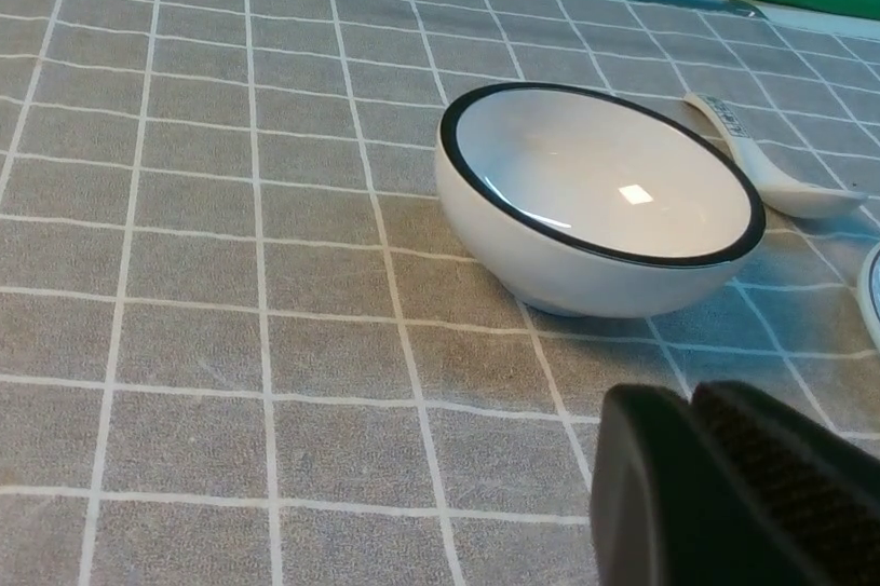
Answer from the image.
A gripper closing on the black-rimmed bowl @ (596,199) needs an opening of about 0.11 m.
